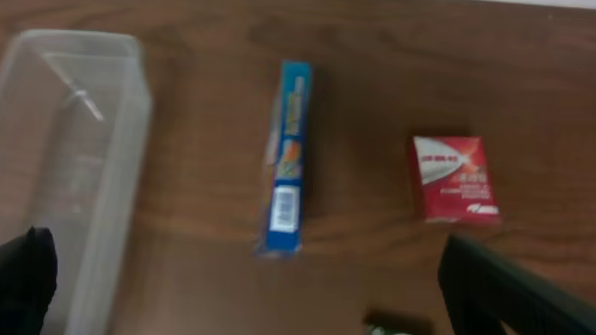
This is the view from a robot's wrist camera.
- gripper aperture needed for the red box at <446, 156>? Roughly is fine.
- 3 inches
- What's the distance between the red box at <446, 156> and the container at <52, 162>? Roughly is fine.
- 17 inches
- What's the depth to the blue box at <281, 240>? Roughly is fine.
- 12 inches
